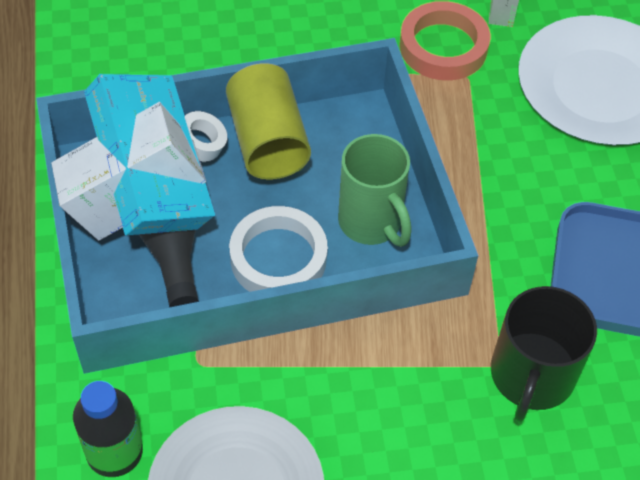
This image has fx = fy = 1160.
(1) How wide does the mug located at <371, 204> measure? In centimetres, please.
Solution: Just about 7 cm.
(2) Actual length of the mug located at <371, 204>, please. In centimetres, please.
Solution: Probably 12 cm.
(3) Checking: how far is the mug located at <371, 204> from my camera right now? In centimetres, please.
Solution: Depth: 118 cm.
